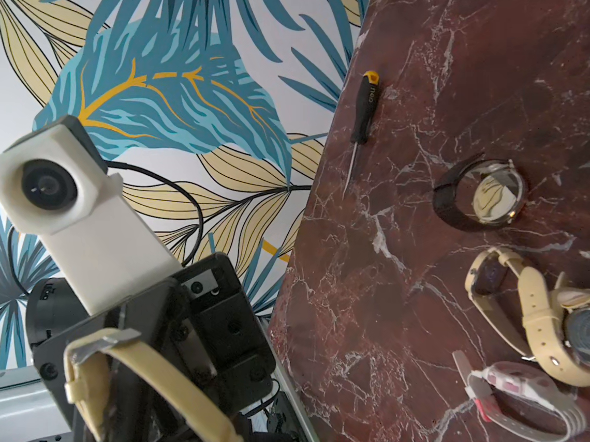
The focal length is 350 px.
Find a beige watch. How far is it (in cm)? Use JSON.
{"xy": [546, 306], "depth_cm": 18.6}
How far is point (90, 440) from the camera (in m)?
0.095
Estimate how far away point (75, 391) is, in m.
0.095
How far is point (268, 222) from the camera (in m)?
0.696
